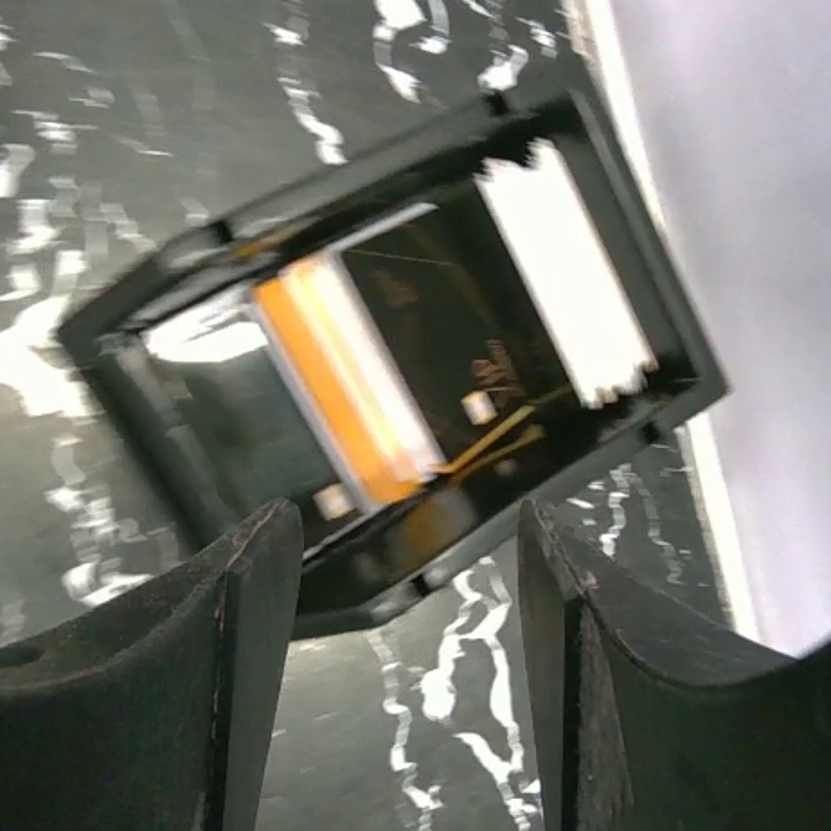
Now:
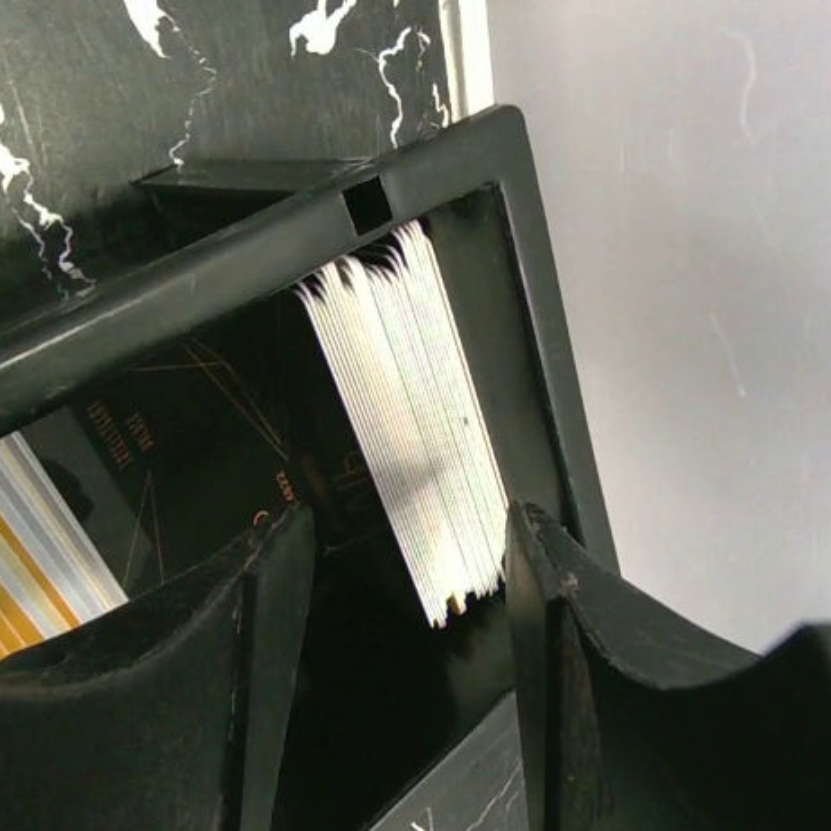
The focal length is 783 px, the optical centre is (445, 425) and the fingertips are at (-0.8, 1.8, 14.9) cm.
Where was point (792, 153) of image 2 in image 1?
[827, 72]
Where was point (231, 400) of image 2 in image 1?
[461, 290]
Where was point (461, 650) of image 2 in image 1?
[618, 414]
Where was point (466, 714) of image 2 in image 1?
[608, 444]
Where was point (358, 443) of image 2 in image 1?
[532, 303]
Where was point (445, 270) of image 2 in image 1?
[566, 168]
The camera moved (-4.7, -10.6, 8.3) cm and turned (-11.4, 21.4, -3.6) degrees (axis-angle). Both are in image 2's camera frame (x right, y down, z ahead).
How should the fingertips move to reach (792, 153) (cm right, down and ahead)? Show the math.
Same point in image 1: (827, 72)
Lens distortion: small
Without the rotation = (827, 72) rotated by (11.4, -21.4, 3.6) degrees = (555, -66)
Parallax in x = 555 − 792 = -237 px
Pixels from centre = 555 − 445 = 110 px
Depth = (focal length × move right − pixels from centre × move ahead) / parallax = (783 × (-4.7) − 110 × 8.3) / (-237) = (-3680.1 − 913) / (-237) = -4593.1 / (-237) = 19.4 cm
Right of the camera = (x − centre x) × depth / focal length = (792 − 445) × 19.4 / 783 = 8.6 cm
Down from the camera = (y − centre y) × depth / focal length = (153 − 425) × 19.4 / 783 = -6.7 cm
Offset = (right, down, depth) − fingertips = (8.6, -6.7, 19.4) − (-0.8, 1.8, 14.9) = (9.4, -8.5, 4.5) cm
Between the fingers? no
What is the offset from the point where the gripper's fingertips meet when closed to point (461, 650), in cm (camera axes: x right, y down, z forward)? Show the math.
Same point in image 1: (618, 414)
Lens distortion: small
Without the rotation = (618, 414) rotated by (11.4, -21.4, 3.6) degrees = (327, 257)
Parallax in y = 257 − 650 = -393 px
Pixels from centre = 257 − 425 = -168 px
Depth = (focal length × move down − pixels from centre × move ahead) / parallax = (783 × (-10.6) − (-168) × 8.3) / (-393) = (-8299.8 − (-1394.4)) / (-393) = -6905.4 / (-393) = 17.6 cm
Right of the camera = (x − centre x) × depth / focal length = (461 − 445) × 17.6 / 783 = 0.4 cm
Down from the camera = (y − centre y) × depth / focal length = (650 − 425) × 17.6 / 783 = 5.1 cm
Offset = (right, down, depth) − fingertips = (0.4, 5.1, 17.6) − (-0.8, 1.8, 14.9) = (1.2, 3.3, 2.7) cm
Between the fingers? no
